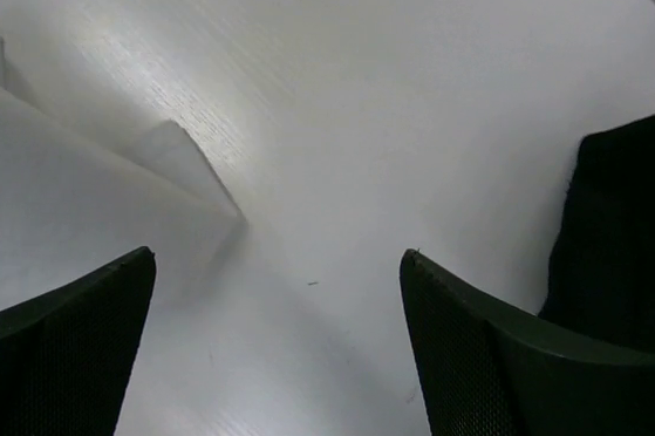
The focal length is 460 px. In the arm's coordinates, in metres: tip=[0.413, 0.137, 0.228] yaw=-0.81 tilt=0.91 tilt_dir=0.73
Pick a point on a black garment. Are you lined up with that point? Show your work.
Black garment: at (602, 297)
Going straight down, the gripper lands at: (278, 234)
Gap right in the picture ≈ 0.170 m
Gap up in the picture ≈ -0.028 m
Picture right, in the arm's axes = (cos(yaw), sin(yaw)) = (cos(-0.81), sin(-0.81)) = (0.689, -0.724)
Picture up, in the arm's axes = (-sin(yaw), cos(yaw)) = (0.724, 0.689)
Move = gap right × picture right + gap up × picture up = 0.170 × (0.689, -0.724) + (-0.028) × (0.724, 0.689) = (0.097, -0.142) m
Goal = tip + move = (0.413, 0.137) + (0.097, -0.142) = (0.510, -0.005) m
Length of the move = √(0.097² + (-0.142)²) = 0.172 m
Lined up (within 0.02 m)? 0.172 ≥ 0.02, so no
